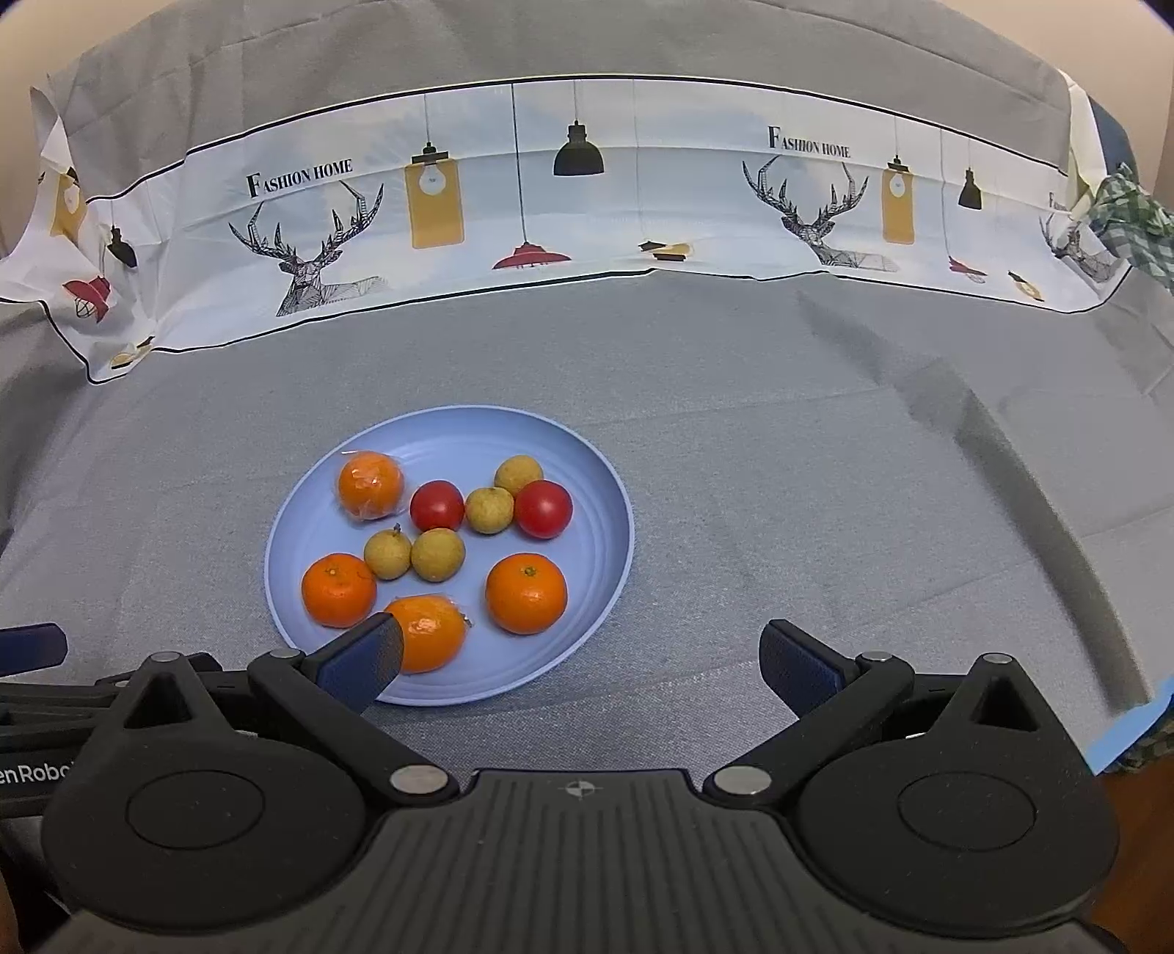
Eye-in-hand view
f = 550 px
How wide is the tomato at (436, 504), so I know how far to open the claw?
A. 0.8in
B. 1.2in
B.
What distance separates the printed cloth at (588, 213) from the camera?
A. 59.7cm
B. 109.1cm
A.
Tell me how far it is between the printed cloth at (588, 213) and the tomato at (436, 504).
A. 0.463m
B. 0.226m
A.
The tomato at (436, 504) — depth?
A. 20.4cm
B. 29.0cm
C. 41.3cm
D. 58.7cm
B.
